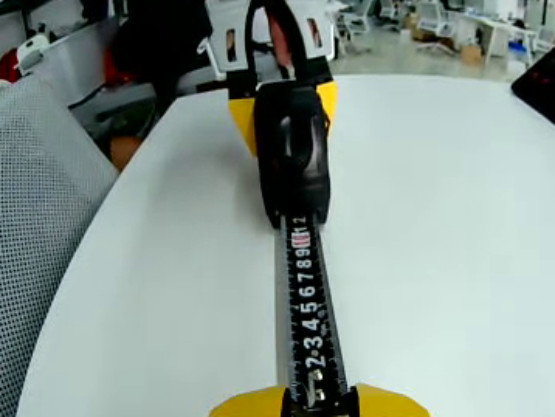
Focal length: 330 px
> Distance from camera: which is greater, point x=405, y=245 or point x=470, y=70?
The more distant is point x=470, y=70.
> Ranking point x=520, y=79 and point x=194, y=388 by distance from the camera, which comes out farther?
My answer is point x=520, y=79.
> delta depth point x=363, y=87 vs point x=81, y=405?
32.7 centimeters farther.
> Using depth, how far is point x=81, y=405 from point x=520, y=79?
Roughly 69.6 centimeters in a straight line.
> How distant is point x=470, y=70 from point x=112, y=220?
I get 379.3 centimeters.
